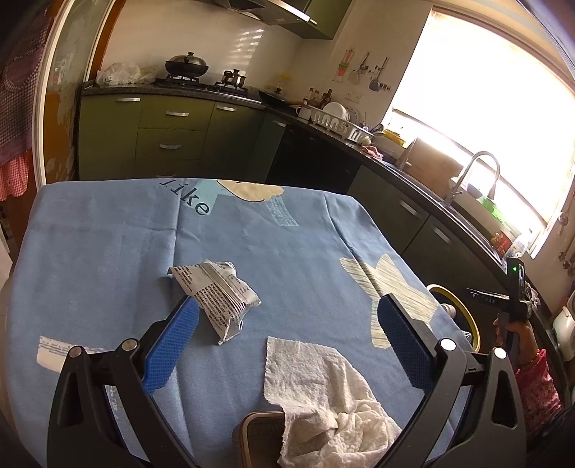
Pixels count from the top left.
How much distance separates the camera from pixel (276, 385) in centimeters? Just the number.

15.2

Is pixel (424, 339) or pixel (169, 125) the nearer one?

pixel (424, 339)

Say how far pixel (424, 339) is from pixel (398, 139). [centimeters] Just the number.

157.6

Measure how far pixel (202, 220) and pixel (372, 322) are from each other. [centimeters] Just the number.

25.1

